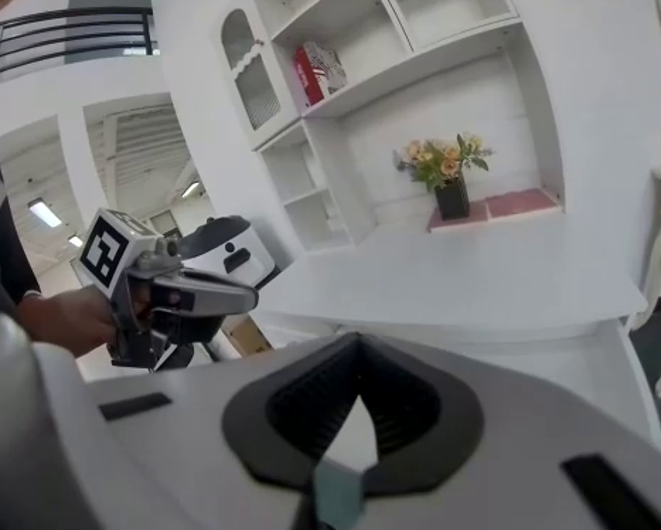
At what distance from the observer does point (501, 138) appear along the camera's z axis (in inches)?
19.44

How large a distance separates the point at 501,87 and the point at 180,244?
5.019ft

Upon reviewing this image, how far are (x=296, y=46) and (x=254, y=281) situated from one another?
3.688 feet

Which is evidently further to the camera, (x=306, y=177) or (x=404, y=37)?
(x=306, y=177)

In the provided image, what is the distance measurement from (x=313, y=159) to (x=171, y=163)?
3792mm

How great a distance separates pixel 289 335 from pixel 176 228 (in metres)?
7.50

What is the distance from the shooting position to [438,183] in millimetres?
528

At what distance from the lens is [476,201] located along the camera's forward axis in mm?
636

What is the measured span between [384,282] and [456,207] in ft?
1.12

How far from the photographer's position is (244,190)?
1.34m

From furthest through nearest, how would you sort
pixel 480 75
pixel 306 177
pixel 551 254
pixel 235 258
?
pixel 235 258 → pixel 306 177 → pixel 480 75 → pixel 551 254

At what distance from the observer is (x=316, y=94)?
609mm

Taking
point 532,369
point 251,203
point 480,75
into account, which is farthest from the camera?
point 251,203

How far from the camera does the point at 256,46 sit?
1.702 feet

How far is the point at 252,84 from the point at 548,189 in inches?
44.15

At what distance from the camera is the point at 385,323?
406mm

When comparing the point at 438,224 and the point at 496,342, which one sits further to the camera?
the point at 438,224

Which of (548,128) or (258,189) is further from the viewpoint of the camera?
(258,189)

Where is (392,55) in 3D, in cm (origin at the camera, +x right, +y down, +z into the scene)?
(19.5, -73.8, 52.2)

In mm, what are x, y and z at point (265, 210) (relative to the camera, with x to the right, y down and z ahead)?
(-421, -338, 1330)

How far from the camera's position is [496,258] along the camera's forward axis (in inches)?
15.31

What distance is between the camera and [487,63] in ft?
1.25

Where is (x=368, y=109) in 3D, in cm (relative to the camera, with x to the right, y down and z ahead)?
(13.3, -60.3, 69.1)
